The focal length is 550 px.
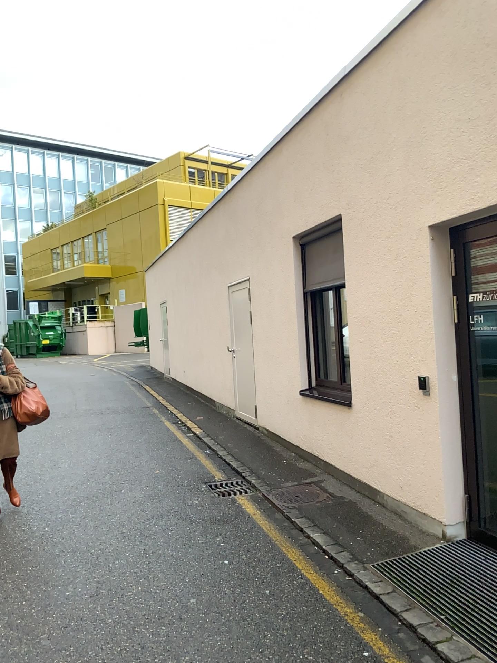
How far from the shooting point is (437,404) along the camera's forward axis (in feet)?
12.6

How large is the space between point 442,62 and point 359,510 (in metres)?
3.40

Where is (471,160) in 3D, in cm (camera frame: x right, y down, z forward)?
(134, -98, 331)

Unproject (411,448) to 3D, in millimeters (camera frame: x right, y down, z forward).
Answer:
(1219, 919, 4094)

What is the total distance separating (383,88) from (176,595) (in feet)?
12.6

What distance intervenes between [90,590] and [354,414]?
264 cm

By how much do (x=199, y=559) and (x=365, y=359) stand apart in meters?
2.10

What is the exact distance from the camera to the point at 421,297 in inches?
152

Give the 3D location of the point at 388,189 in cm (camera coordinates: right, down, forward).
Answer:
(107, -103, 420)

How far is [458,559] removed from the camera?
354 cm

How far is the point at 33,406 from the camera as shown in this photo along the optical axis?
4672 mm

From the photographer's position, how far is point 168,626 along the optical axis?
293 centimetres

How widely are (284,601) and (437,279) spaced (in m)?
2.26

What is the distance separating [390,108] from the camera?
412cm

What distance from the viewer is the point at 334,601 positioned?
10.4 ft

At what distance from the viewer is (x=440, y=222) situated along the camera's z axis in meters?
3.60

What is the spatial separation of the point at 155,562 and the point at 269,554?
77 centimetres

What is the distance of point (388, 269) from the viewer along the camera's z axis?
14.0 ft
